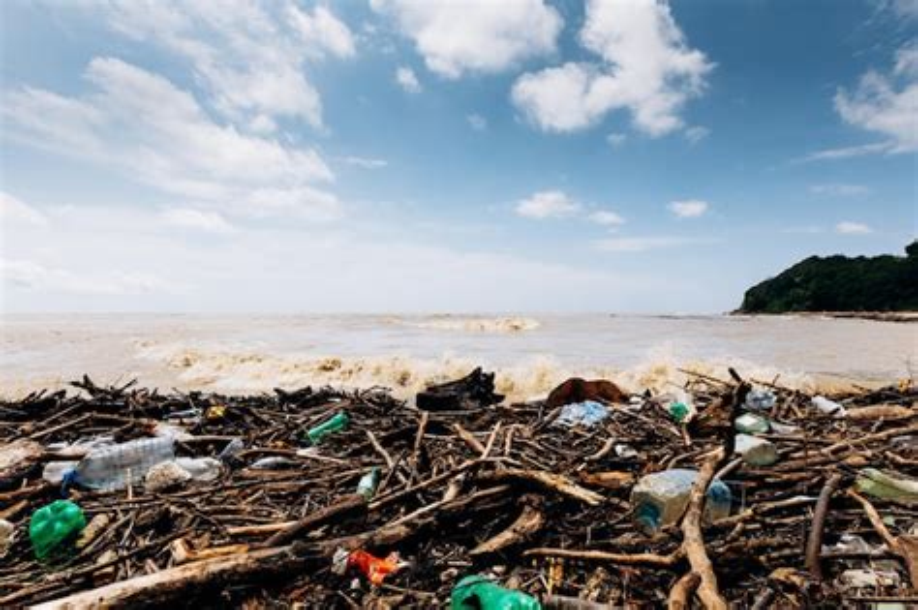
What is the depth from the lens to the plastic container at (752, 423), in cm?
445.9
